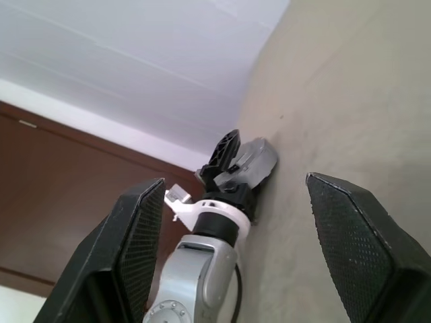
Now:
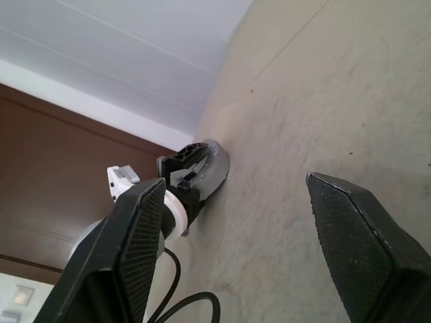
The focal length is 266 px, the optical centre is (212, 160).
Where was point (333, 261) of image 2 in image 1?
on the gripper
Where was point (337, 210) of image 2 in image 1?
on the gripper
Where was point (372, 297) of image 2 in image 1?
on the gripper
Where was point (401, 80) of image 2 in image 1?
out of view
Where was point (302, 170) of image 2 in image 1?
hidden
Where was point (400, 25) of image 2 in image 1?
out of view
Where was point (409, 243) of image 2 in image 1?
on the gripper
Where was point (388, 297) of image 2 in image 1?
on the gripper
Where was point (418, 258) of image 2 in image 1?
on the gripper
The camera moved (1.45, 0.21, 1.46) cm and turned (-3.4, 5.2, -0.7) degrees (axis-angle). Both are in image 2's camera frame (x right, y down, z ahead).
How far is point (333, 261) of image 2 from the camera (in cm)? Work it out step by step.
Same point in image 1: it moves with the camera, so can't triangulate
Depth by eye ~ 8.2 cm
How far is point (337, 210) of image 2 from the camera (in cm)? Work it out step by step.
Same point in image 1: it moves with the camera, so can't triangulate
Depth by eye ~ 7.8 cm
